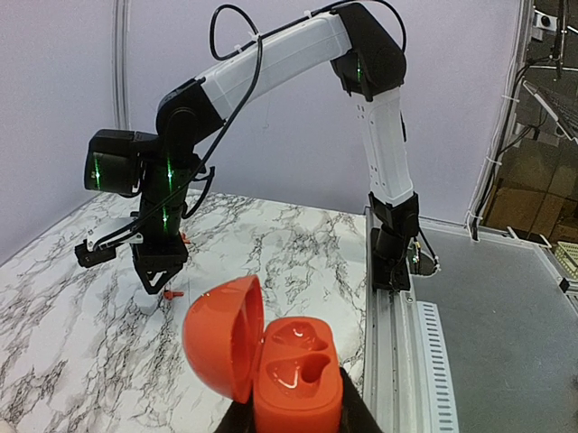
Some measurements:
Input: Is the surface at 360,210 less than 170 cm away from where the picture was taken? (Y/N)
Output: Y.
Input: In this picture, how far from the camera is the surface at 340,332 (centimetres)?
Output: It's about 41.2 cm away.
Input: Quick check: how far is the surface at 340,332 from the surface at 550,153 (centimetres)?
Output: I'd say 276.8 cm.
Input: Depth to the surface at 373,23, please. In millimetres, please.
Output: I'd estimate 297 mm.
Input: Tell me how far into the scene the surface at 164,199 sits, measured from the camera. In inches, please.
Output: Around 12.8 in.
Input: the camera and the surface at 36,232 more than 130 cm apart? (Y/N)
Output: N.
